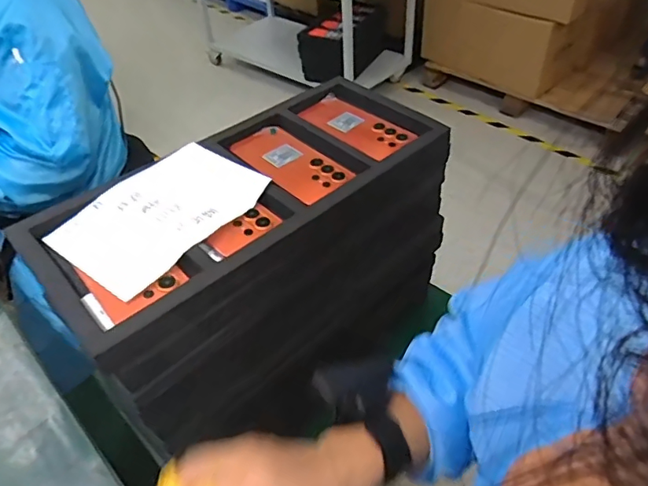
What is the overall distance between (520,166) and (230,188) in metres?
1.83

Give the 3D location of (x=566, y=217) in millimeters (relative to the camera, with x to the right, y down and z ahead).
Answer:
(912, -96, 1821)

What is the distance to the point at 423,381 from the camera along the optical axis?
1.326 ft

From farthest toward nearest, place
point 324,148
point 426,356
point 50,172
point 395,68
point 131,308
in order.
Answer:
point 395,68
point 50,172
point 324,148
point 131,308
point 426,356

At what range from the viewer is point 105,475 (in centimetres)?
47.9

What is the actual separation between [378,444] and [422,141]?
386 mm

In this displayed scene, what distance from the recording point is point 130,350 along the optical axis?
455 mm

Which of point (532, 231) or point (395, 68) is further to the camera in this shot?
point (395, 68)

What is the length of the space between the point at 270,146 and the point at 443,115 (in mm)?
2157

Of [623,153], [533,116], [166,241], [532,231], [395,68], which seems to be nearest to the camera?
[166,241]

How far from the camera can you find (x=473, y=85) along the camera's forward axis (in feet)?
8.71

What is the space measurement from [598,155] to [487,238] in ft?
2.83

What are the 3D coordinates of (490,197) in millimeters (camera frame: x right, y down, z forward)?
(660, -179, 1940)

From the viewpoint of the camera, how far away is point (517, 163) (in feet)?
6.97

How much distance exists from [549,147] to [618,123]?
0.999 feet

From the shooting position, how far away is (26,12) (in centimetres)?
67.5

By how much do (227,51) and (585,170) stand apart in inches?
75.45

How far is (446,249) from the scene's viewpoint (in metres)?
1.69

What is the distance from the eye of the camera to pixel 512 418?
28.9 cm

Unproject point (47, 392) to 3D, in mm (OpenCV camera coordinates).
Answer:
(-281, 153, 529)

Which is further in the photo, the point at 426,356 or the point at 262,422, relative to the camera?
the point at 262,422

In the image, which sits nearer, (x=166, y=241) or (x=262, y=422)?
(x=166, y=241)

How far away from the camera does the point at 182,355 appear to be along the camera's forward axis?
1.678ft
